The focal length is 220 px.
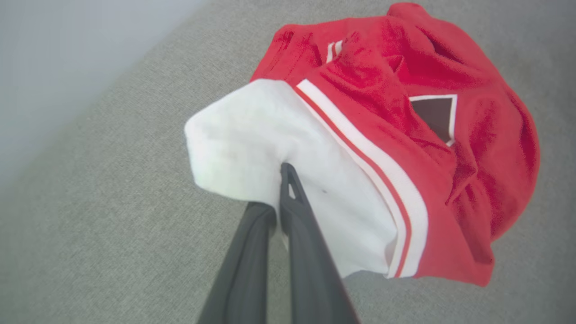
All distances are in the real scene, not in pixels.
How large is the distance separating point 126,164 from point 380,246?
0.219 meters

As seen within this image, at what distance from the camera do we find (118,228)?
7.06 inches

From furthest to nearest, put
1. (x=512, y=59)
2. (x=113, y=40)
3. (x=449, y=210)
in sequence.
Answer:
(x=113, y=40), (x=512, y=59), (x=449, y=210)

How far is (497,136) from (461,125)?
0.024 metres

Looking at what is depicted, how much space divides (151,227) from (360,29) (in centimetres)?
23.7

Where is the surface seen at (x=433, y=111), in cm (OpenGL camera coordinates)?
(9.6, 2.9, -14.0)

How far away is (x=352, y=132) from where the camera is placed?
5.40 inches

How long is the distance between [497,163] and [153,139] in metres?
0.270

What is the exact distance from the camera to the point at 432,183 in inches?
4.77

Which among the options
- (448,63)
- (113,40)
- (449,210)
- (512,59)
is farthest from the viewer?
(113,40)

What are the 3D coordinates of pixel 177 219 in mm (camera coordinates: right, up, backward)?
(-88, -52, -178)

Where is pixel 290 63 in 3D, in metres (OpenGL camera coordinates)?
(0.004, 0.091, -0.217)

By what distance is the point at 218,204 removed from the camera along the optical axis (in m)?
0.179

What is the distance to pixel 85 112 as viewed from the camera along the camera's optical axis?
238 mm

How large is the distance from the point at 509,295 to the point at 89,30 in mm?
590

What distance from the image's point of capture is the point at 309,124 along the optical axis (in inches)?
4.47

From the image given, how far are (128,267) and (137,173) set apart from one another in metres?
0.078

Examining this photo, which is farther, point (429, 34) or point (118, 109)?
point (118, 109)

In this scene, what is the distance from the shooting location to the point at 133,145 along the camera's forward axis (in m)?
0.208

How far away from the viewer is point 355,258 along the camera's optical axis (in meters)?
0.121

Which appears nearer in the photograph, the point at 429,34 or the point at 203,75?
the point at 429,34

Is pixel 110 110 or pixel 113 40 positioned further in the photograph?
pixel 113 40

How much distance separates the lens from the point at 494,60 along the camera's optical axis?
0.220 metres
